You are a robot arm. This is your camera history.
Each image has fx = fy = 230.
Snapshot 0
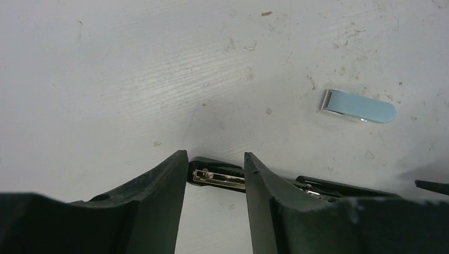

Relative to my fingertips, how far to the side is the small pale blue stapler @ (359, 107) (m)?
0.147 m right
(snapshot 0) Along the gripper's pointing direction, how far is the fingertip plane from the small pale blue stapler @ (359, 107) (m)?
0.089 m
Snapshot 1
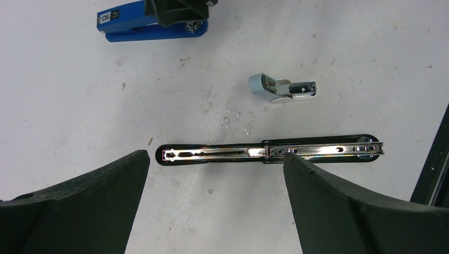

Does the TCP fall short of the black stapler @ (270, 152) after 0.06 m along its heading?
yes
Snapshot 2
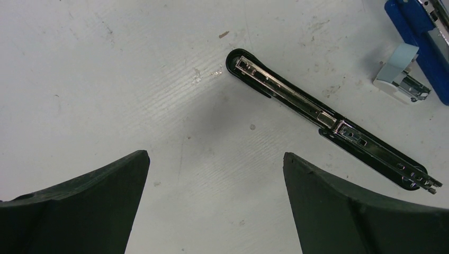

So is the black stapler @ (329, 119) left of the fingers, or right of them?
right
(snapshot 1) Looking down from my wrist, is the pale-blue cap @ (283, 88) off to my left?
no
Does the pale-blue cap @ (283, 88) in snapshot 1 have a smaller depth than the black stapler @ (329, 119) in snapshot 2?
no
